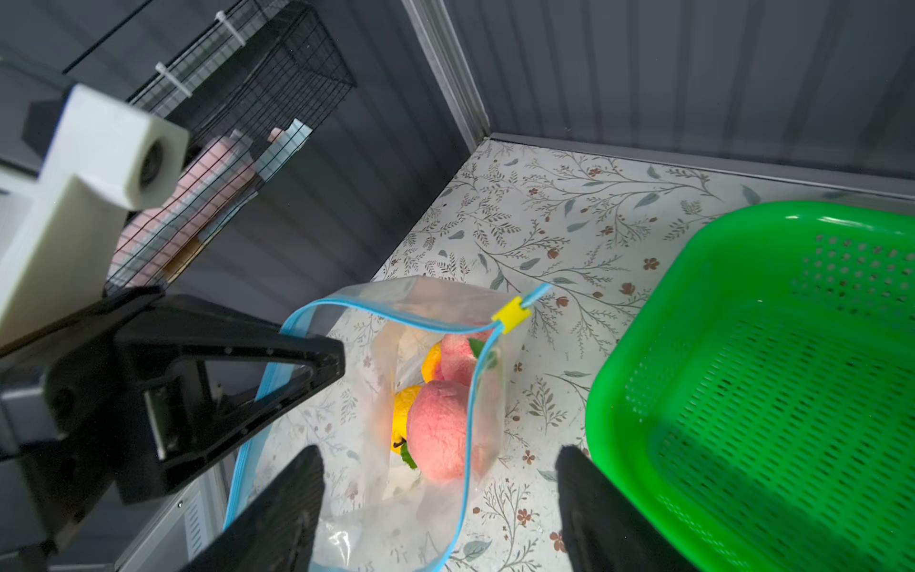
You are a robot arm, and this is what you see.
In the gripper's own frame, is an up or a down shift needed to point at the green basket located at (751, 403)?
down
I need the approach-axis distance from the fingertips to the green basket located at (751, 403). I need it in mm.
approx. 142 mm
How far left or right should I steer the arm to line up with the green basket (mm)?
264 mm to the right
